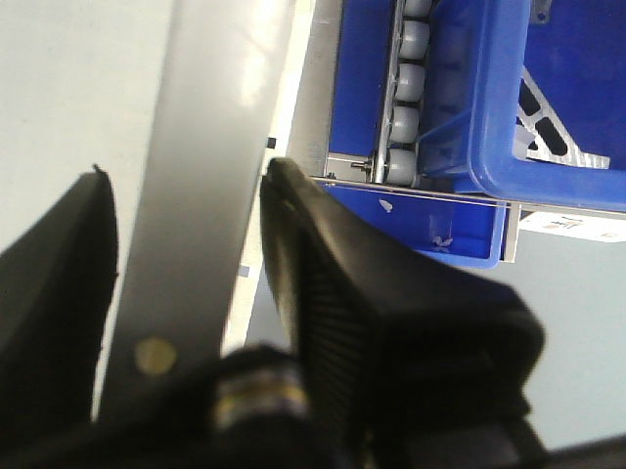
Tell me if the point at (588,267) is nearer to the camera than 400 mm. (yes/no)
No.
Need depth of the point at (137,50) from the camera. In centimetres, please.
31.4 cm.
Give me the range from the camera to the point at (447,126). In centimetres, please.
28.8 cm.
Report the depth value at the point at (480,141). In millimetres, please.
244 mm.
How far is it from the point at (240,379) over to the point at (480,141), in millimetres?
217 mm.
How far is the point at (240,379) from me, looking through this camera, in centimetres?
5.7 cm.
